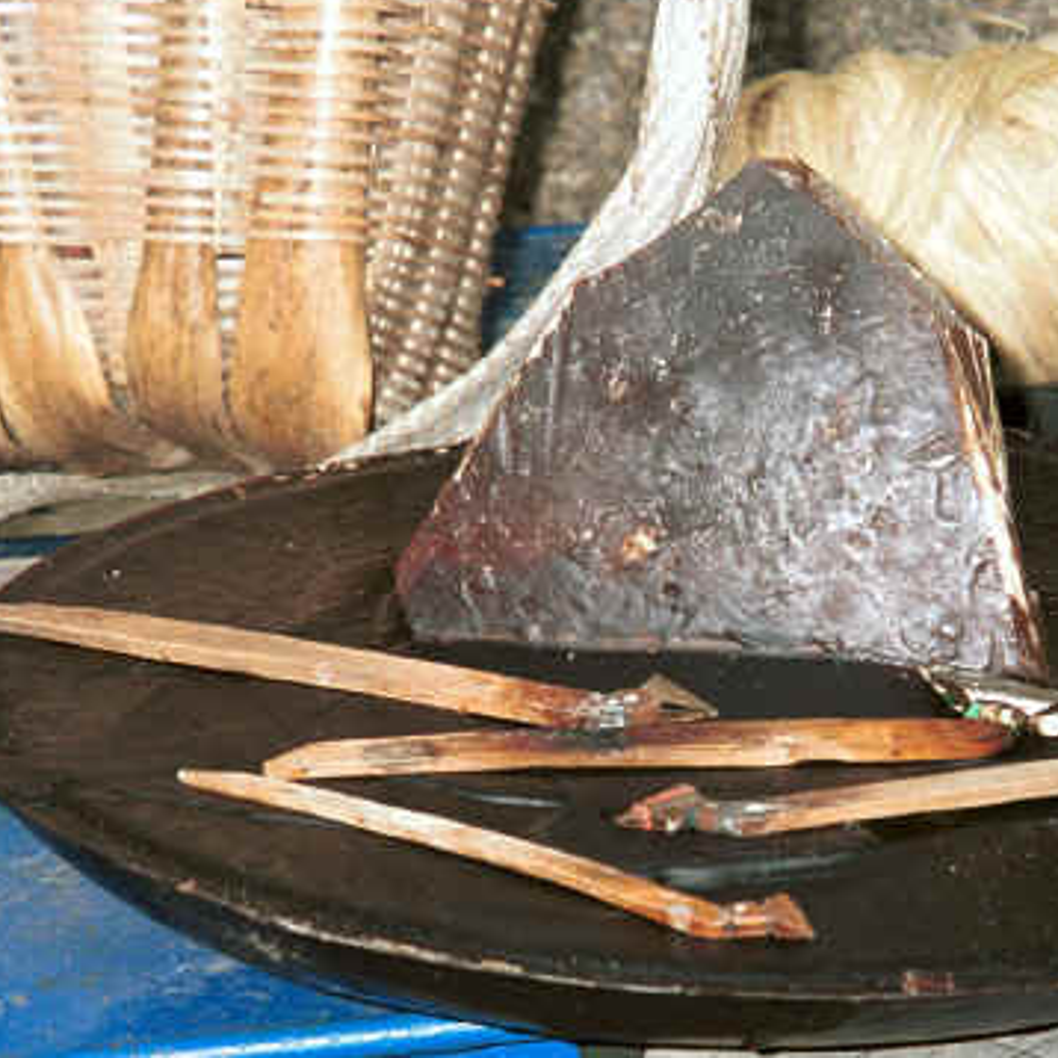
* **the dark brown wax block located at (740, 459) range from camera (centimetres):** 57.7
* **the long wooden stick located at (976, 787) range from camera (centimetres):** 50.2
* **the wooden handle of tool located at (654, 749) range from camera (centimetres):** 51.7
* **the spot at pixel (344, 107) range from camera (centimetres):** 75.8
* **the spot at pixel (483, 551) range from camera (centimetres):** 59.0
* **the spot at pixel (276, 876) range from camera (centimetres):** 47.7
